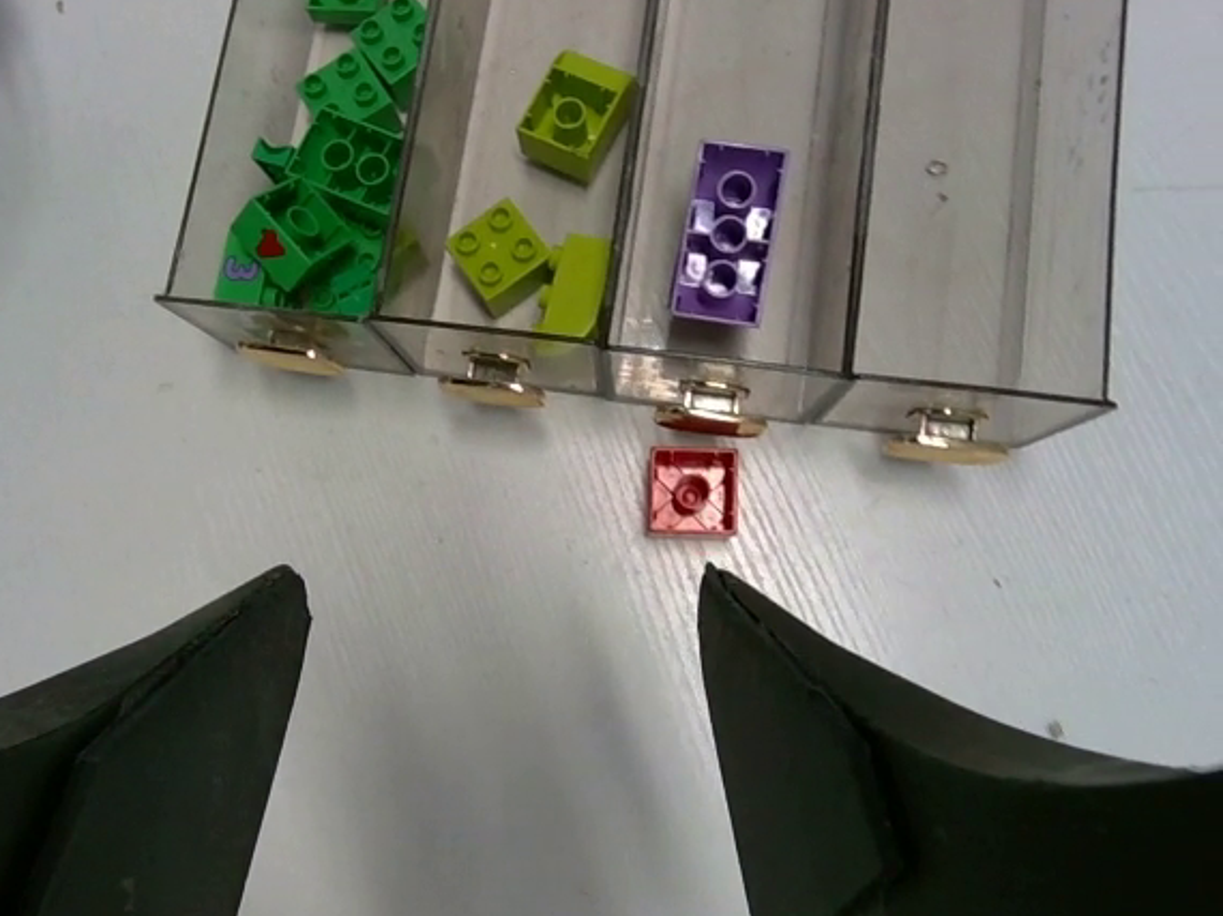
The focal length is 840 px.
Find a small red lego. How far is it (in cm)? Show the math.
Position in the image: (691, 503)
Endpoints: (649, 493), (737, 493)
Span in pixels = 737 − 649 = 88 px
True span ≈ 3.2 cm
Depth = focal length × true span / span in pixels = 840 × 3.2 / 88 = 30.5 cm
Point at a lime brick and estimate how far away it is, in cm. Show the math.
Position in the image: (582, 106)
Endpoints: (547, 166), (604, 65)
Span in pixels = √((604 − 547)² + (166 − 65)²) = 116 px
True span ≈ 4.5 cm
Depth = focal length × true span / span in pixels = 840 × 4.5 / 116 = 32.6 cm
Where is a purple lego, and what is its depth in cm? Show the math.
Position in the image: (724, 256)
Endpoints: (714, 321), (743, 146)
Span in pixels = √((743 − 714)² + (321 − 146)²) = 177 px
True span ≈ 6.2 cm
Depth = focal length × true span / span in pixels = 840 × 6.2 / 177 = 29.4 cm
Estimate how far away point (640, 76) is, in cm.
33.6
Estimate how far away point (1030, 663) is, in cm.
30.7
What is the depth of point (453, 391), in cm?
30.9
